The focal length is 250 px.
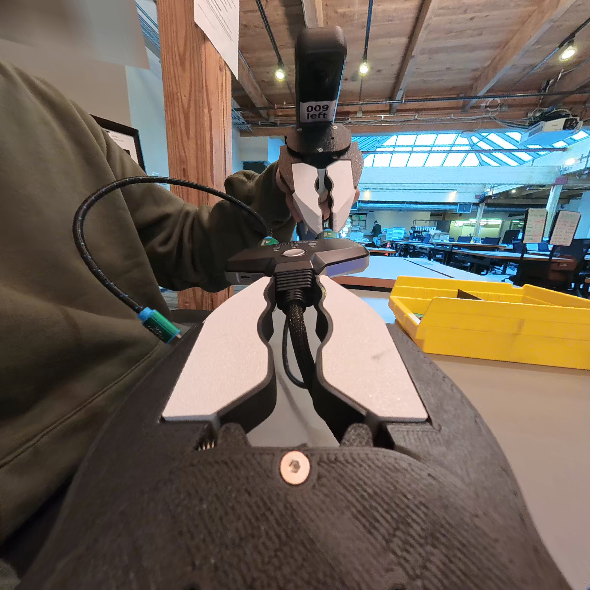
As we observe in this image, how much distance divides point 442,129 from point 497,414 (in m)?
6.074

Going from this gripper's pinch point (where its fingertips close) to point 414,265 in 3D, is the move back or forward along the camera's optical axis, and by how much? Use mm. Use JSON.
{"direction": "forward", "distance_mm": 1221}

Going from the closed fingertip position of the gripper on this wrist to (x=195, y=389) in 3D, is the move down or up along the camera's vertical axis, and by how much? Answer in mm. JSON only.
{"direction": "down", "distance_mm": 34}

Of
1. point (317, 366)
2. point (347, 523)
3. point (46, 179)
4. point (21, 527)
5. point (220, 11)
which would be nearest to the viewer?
point (347, 523)

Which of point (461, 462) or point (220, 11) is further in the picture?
point (220, 11)

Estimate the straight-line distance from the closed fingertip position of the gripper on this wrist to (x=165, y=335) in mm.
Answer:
113

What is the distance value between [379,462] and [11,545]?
27.2cm

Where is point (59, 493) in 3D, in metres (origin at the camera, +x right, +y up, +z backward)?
(-0.187, -0.158, -0.197)

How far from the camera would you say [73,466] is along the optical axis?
201 mm

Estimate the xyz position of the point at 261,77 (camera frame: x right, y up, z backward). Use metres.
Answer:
(-0.571, 3.725, -4.241)

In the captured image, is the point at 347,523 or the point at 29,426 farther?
the point at 29,426

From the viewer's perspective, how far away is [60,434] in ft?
0.644

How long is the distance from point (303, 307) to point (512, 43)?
5.244m

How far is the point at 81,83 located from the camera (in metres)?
2.320

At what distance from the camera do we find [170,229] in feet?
1.220

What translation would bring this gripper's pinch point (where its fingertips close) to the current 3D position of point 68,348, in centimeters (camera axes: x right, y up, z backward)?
(-18.6, -5.2, -5.9)

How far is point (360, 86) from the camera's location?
14.460 ft

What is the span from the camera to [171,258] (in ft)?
1.230

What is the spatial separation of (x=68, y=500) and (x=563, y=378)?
548 mm

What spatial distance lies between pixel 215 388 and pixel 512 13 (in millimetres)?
4982

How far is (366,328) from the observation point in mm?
92

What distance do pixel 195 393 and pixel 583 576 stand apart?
254 millimetres

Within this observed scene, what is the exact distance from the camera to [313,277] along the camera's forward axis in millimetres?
140

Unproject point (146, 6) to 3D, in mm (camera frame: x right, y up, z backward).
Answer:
(-1515, 2944, -2530)

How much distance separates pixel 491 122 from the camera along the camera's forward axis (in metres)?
4.514

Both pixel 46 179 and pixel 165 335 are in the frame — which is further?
pixel 46 179

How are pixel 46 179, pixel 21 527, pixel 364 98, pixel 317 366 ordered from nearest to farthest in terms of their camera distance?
pixel 317 366
pixel 21 527
pixel 46 179
pixel 364 98
